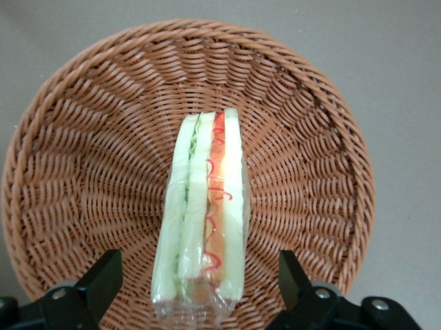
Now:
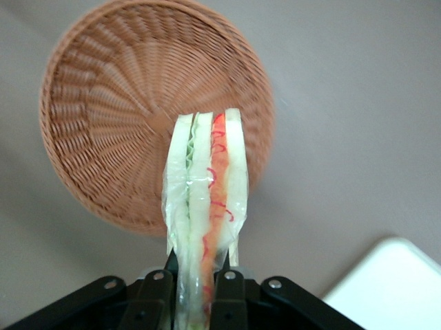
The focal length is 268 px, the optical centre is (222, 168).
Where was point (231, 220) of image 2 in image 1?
moved
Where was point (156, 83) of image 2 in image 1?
hidden
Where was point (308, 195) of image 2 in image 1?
hidden
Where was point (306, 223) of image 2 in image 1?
out of view
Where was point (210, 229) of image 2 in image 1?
moved
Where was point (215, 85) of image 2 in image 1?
[281, 162]
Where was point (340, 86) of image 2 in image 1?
[427, 184]
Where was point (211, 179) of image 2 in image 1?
moved
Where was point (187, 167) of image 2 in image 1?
moved
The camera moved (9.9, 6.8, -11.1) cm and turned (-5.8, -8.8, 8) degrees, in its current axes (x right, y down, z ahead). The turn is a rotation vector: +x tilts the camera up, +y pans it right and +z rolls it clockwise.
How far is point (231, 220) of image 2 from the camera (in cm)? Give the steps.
In image 1: it moved, so can't triangulate
Estimated depth ≈ 14.8 cm
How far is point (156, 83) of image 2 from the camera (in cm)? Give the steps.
In image 1: hidden, so can't triangulate
Estimated depth ≈ 35.8 cm
